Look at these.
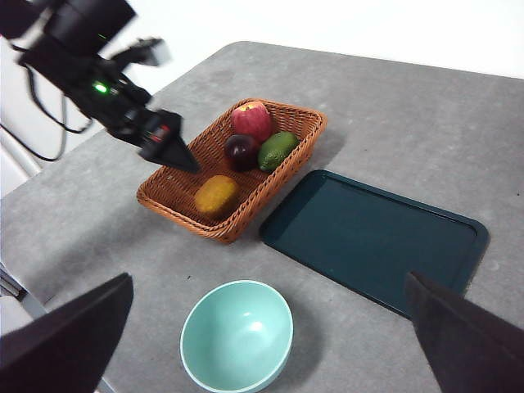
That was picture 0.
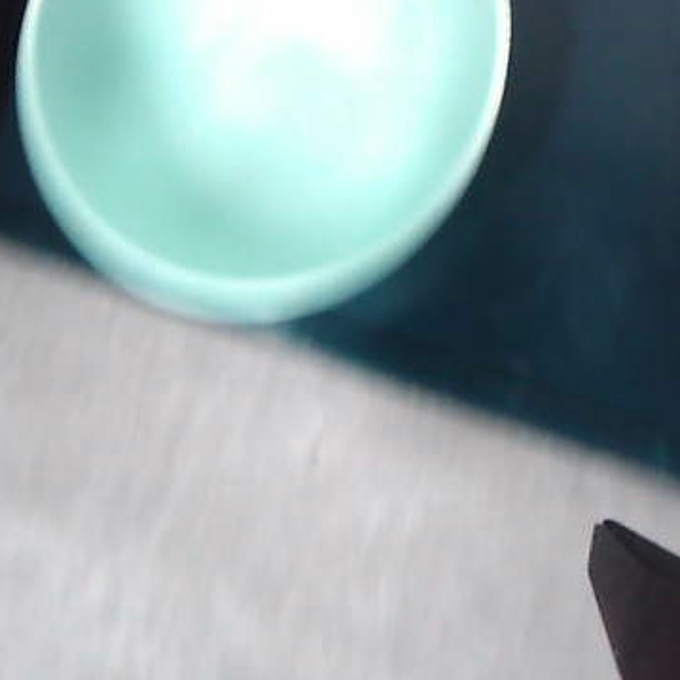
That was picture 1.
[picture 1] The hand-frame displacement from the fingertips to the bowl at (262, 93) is 0.5 centimeters left, 5.0 centimeters up and 16.0 centimeters forward.
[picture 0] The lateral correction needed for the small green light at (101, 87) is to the left.
